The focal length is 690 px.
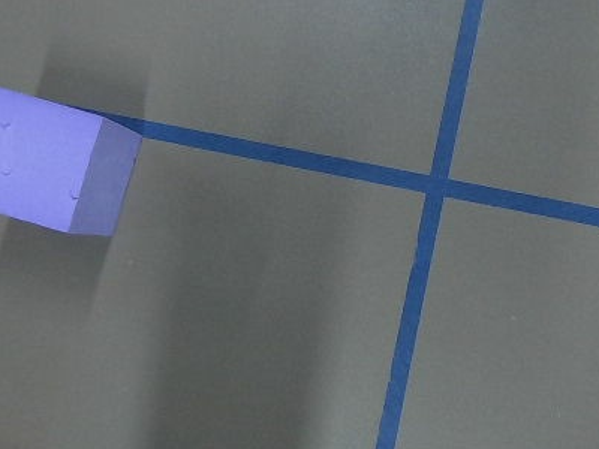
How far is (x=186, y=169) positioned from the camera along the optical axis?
39.7 cm

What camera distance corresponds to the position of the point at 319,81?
0.393 m

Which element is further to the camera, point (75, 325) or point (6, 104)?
point (75, 325)

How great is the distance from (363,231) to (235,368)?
0.104 meters

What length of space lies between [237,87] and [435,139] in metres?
0.117

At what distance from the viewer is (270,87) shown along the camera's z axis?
395 millimetres

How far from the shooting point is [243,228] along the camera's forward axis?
1.290ft

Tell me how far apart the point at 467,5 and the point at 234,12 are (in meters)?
0.135

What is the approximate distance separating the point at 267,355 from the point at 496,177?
0.530ft

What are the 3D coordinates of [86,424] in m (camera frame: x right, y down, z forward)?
(-0.119, 0.112, 0.395)

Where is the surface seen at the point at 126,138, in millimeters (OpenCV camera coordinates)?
(-95, -47, 377)

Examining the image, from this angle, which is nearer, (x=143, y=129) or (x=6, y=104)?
(x=6, y=104)

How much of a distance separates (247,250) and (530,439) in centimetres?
18.4

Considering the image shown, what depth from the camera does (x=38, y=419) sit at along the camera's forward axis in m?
0.398

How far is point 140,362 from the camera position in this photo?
1.294ft

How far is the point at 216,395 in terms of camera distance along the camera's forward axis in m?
0.390

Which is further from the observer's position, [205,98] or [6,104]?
[205,98]

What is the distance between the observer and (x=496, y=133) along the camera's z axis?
38.3cm

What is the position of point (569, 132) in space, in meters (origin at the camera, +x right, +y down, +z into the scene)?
(0.150, -0.051, 0.380)

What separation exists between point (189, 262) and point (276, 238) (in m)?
0.051

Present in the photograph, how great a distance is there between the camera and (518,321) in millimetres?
378
